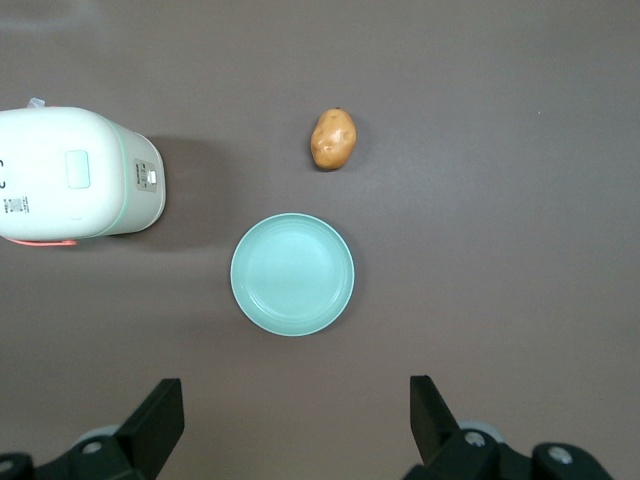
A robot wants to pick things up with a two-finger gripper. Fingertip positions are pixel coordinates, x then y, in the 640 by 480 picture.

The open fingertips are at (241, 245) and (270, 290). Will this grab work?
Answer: No

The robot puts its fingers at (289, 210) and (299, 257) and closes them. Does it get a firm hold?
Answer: Yes

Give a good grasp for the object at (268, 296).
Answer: [[229, 267], [282, 272]]

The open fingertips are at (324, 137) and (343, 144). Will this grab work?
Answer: No

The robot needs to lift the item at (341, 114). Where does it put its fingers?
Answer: [[305, 138], [361, 140]]

